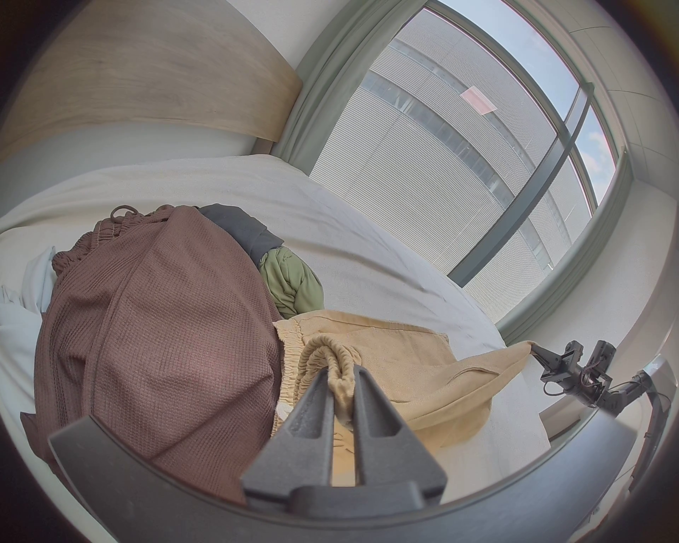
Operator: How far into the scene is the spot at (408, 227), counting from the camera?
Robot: Maybe 123.0 cm.
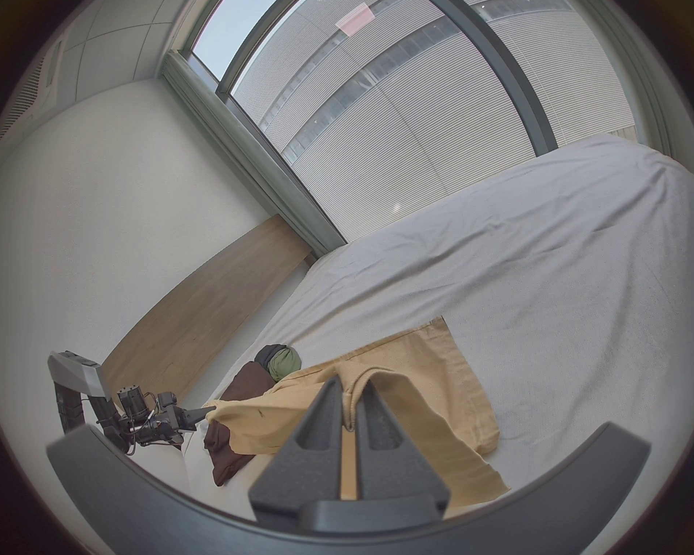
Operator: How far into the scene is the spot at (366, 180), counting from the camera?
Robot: Maybe 109.0 cm.
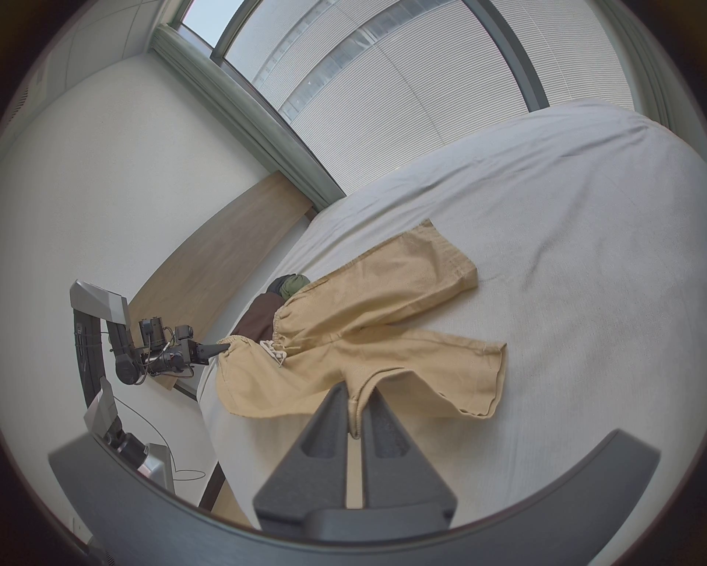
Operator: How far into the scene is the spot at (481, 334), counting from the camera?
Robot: Maybe 18.8 cm.
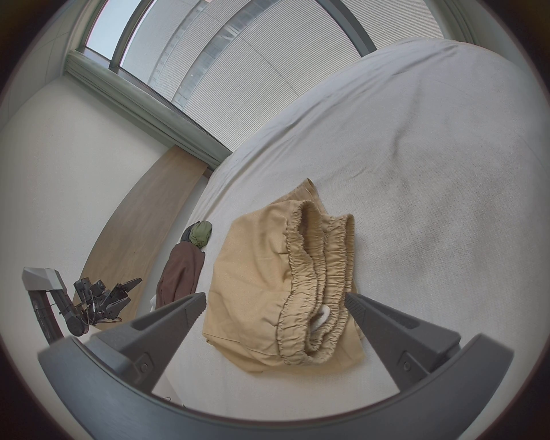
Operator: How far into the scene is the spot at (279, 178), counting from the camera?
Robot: Maybe 34.6 cm.
